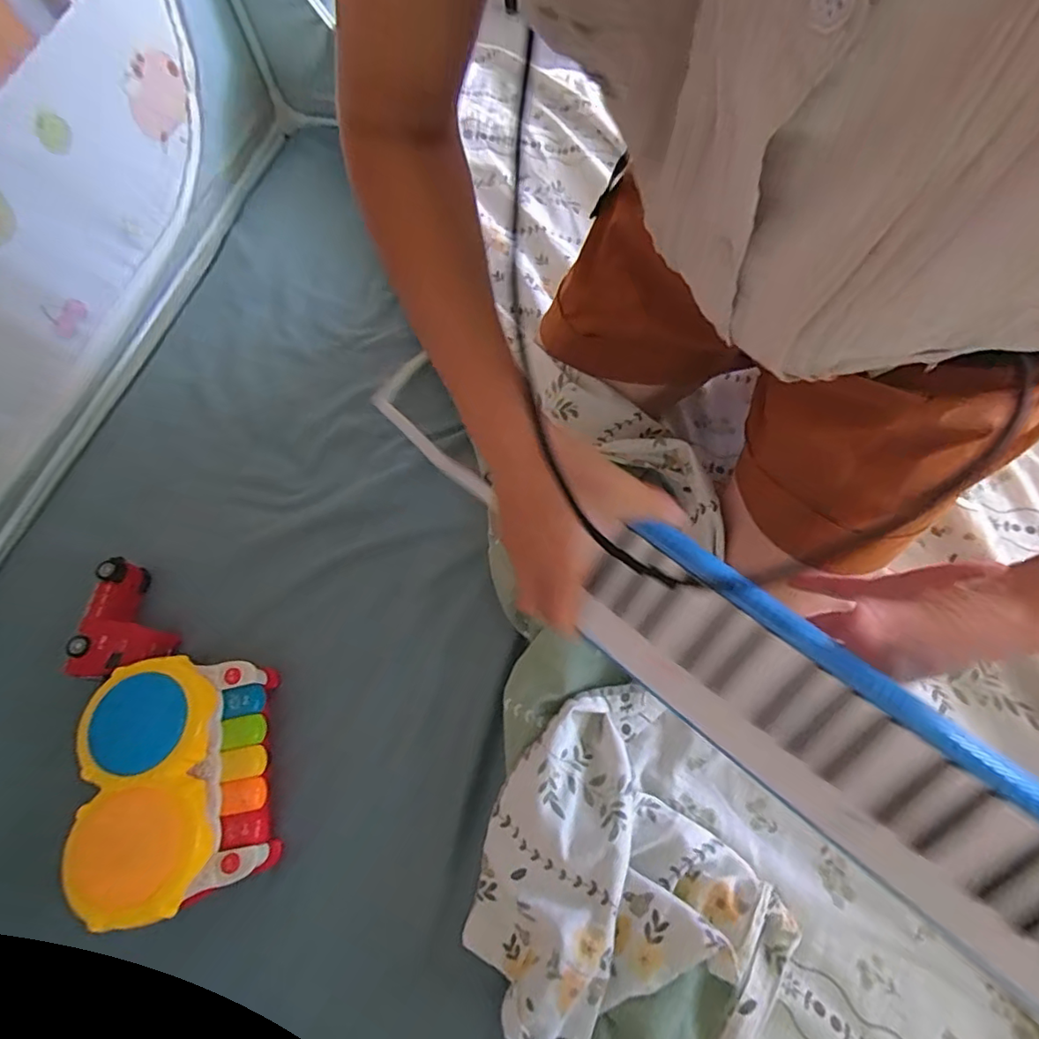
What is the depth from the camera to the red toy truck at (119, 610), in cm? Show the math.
Opposite edges: (107, 560), (107, 678)
True span across the view ~ 11.9 cm
Span in pixels = 678 - 560 = 118 px
Focal length ~ 560 px
Distance from the camera = focal length * true span / span in pixels = 560 * 11.9 / 118 = 56.5 cm
